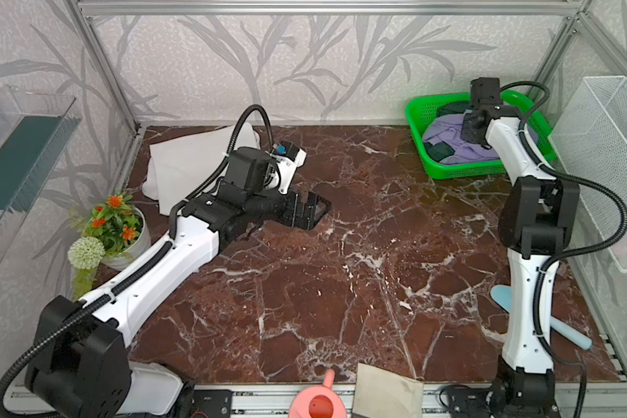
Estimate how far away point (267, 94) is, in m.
1.207
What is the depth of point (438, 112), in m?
1.198
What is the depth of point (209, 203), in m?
0.602
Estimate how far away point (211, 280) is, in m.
0.922
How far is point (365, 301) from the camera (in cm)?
89.1
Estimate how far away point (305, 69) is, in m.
1.147
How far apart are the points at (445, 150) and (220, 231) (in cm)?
74.9
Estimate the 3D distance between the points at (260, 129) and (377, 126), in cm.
35.8
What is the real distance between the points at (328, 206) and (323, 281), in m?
0.242
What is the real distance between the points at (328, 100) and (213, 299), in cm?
65.2
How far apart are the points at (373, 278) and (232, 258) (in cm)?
33.1
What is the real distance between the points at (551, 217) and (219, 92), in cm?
90.5
